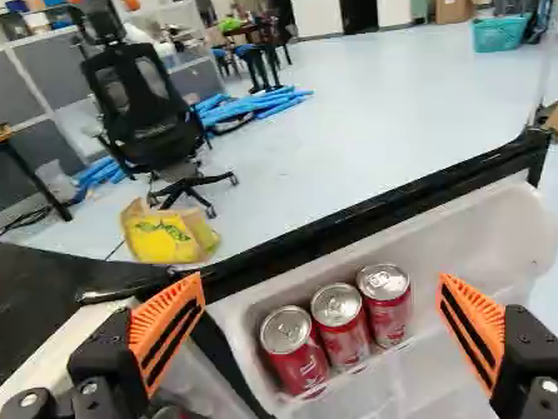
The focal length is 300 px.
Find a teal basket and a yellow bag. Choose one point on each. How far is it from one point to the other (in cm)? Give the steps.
Teal basket: pixel (501, 35), depth ≈ 338.1 cm
Yellow bag: pixel (162, 233), depth ≈ 146.5 cm
Offset in the image plane ≈ 357.3 cm
Depth offset = 338.1 − 146.5 = 191.6 cm
Total distance = √(offset in the image plane² + depth offset²) = √(357.3² + 191.6²) = 405.4 cm
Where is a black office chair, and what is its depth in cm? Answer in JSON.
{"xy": [143, 110], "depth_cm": 155.6}
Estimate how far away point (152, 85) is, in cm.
158.1
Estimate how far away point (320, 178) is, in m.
2.01
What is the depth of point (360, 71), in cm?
399.2
